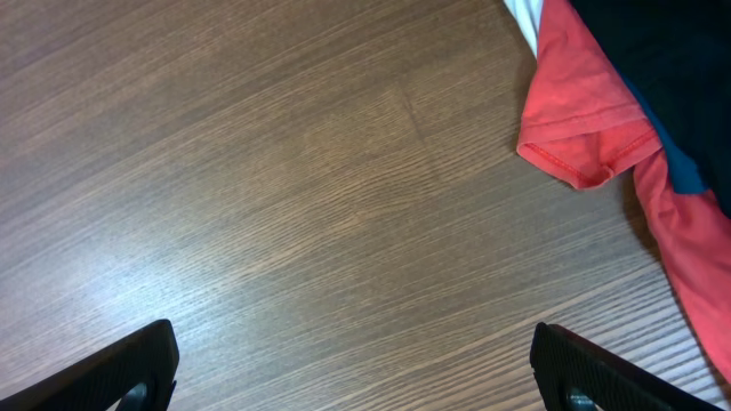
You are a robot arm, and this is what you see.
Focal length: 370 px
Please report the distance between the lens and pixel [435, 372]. 295 mm
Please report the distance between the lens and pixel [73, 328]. 332 mm
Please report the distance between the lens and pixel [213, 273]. 323 mm
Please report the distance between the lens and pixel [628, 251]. 289 mm
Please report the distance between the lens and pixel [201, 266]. 325 mm
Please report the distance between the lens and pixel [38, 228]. 347 mm
